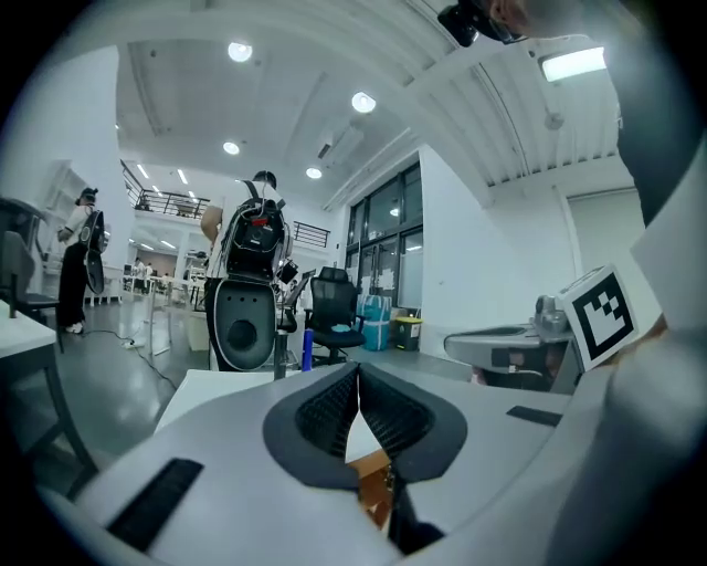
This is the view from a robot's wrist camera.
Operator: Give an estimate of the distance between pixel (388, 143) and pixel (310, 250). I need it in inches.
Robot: Roughly 171.2 in in a straight line.
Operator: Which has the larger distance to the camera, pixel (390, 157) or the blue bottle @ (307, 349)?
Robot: Pixel (390, 157) is the farther one.
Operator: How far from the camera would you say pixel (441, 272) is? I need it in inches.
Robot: Somewhere near 102.6 in.
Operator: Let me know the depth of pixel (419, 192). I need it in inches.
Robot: Approximately 143.1 in.
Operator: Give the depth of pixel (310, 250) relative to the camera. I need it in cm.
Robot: That's 609.8 cm.
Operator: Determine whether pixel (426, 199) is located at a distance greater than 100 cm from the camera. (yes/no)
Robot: yes
